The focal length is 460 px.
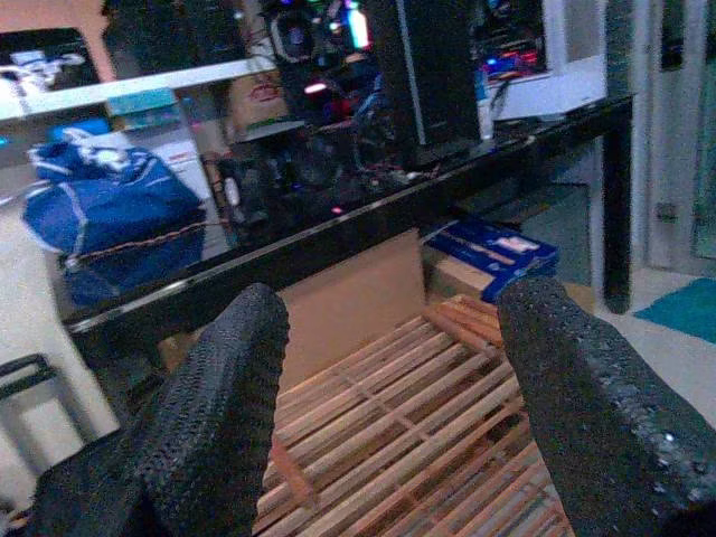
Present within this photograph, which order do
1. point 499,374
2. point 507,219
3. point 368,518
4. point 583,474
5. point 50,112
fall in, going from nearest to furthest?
point 583,474 < point 368,518 < point 499,374 < point 50,112 < point 507,219

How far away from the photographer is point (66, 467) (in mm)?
1066

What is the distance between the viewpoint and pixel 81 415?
1201 millimetres

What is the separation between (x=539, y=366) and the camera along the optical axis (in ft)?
0.28

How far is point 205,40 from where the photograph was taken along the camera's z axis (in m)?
1.09

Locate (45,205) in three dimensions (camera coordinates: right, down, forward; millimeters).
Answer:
(-602, -121, 864)

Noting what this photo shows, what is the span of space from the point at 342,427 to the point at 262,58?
3.093 feet

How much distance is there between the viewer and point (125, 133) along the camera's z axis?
3.383ft

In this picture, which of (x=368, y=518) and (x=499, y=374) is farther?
(x=499, y=374)

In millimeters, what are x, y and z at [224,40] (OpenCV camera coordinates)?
(-334, -560, 1112)

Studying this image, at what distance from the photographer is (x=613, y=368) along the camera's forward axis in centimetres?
6.6

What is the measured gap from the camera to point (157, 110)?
1047 millimetres

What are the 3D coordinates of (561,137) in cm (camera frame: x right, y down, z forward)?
(46.7, -30.6, 105.2)

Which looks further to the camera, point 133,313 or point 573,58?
point 573,58

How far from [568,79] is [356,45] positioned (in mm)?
519

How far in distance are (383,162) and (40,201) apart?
0.67 meters

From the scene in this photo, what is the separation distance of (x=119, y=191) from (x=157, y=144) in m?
0.23

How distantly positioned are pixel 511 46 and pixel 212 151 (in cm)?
85.7

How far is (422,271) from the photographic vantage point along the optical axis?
3.070 ft

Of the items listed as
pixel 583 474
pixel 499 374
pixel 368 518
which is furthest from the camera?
pixel 499 374

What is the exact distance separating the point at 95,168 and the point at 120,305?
0.46 m

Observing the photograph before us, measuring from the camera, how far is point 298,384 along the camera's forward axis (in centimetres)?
81.8

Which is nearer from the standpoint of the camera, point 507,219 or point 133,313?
point 133,313
